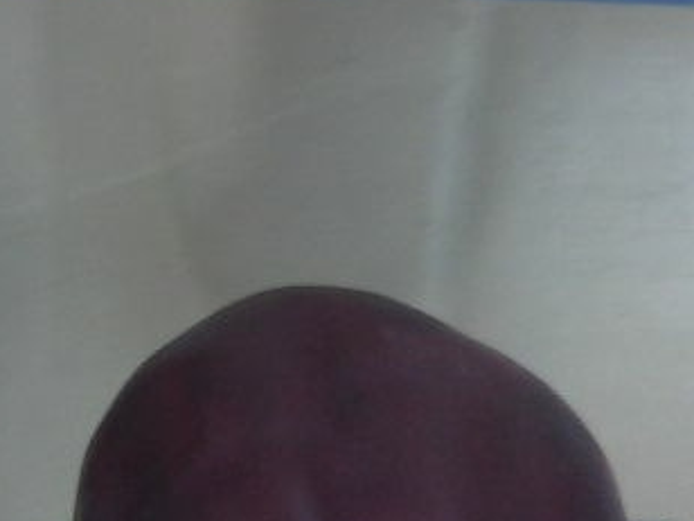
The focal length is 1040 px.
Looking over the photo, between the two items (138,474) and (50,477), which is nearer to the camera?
(138,474)

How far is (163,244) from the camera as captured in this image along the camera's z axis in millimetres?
229

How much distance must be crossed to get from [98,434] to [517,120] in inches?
5.41

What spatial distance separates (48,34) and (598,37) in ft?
0.42

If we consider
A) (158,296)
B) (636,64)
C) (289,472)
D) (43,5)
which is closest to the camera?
(289,472)

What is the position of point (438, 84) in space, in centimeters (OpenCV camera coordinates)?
(2.1, -4.1, 24.2)

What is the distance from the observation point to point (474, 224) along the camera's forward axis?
0.26 metres

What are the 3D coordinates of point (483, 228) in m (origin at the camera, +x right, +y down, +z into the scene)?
(0.033, -0.008, 0.257)

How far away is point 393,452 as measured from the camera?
5.43 inches

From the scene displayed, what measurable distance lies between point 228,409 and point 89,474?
26 mm

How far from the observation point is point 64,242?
0.726ft

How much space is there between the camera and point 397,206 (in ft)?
0.81

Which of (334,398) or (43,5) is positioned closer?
(334,398)

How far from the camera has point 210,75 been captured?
0.729 feet

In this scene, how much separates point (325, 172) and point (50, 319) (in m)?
0.07

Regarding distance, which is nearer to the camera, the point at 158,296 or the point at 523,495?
the point at 523,495

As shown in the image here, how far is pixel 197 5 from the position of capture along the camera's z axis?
0.22 meters

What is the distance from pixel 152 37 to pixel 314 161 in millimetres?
47

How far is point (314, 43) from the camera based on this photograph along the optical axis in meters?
0.23

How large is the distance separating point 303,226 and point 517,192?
0.06m

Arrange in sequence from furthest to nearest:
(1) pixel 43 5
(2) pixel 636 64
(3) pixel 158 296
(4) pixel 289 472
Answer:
(2) pixel 636 64 → (3) pixel 158 296 → (1) pixel 43 5 → (4) pixel 289 472

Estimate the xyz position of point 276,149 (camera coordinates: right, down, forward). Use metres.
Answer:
(-0.016, -0.025, 0.232)

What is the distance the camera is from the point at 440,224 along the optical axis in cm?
25.2
